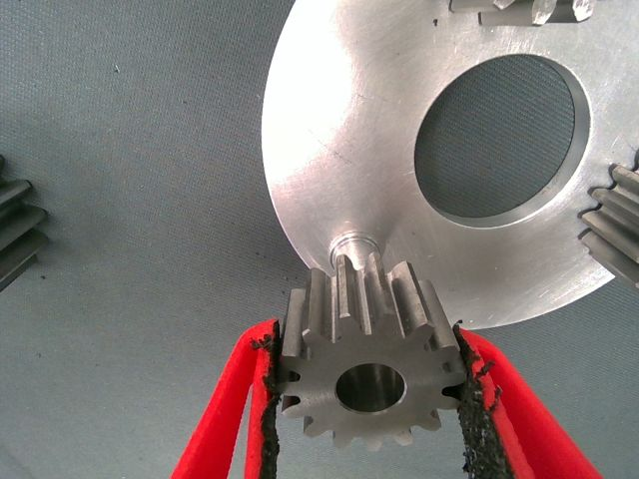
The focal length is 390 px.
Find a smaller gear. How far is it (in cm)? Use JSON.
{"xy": [371, 358], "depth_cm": 8.1}
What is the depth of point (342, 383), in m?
0.089
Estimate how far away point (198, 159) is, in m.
0.120
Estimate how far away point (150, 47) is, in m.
0.104
